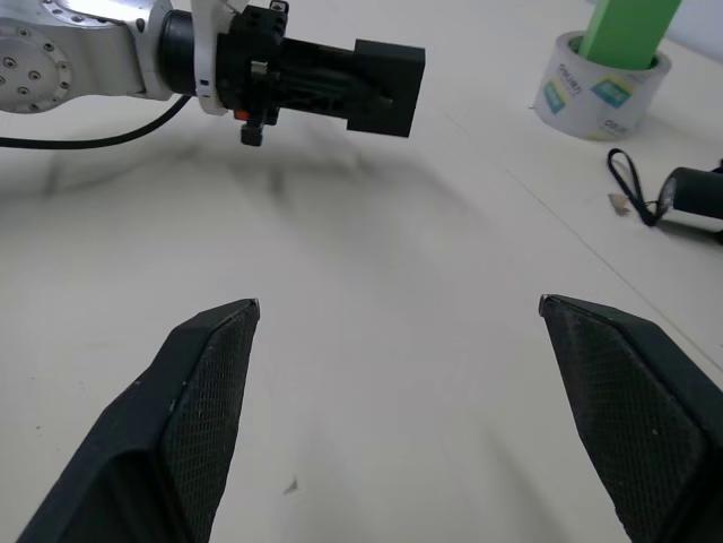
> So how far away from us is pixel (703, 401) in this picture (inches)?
2.4
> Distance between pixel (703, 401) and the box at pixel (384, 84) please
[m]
0.245
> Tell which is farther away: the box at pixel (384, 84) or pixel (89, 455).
box at pixel (384, 84)
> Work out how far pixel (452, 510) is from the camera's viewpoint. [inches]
6.7
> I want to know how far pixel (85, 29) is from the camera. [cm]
24.2
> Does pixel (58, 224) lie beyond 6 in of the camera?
Yes
